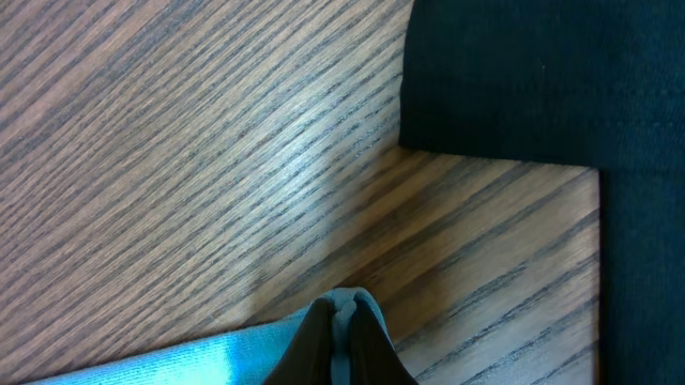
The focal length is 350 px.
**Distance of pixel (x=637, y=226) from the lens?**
Roughly 8.5 centimeters.

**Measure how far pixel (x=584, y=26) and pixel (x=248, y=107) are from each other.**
Somewhere around 8.6 centimeters.

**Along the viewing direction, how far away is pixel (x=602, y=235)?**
It's 8.9 centimeters away.

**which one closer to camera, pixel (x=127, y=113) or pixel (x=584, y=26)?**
Pixel (x=584, y=26) is nearer the lens.

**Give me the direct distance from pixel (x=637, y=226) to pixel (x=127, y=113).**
My estimate is 14.2 centimeters.

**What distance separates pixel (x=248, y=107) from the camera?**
Around 9.9 centimeters.

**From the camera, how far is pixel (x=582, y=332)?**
I'd estimate 9.2 centimeters.

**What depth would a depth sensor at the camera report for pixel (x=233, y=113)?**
10.0 centimeters.

